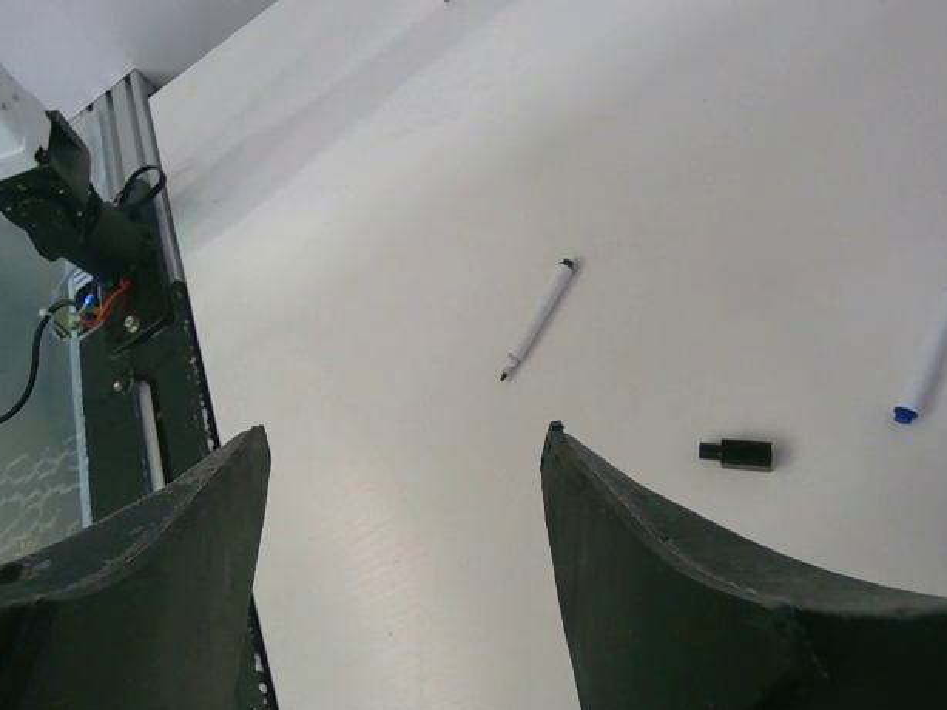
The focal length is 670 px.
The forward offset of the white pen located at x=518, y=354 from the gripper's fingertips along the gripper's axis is 7.2 inches.
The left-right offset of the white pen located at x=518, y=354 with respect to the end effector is 2.7 inches right.
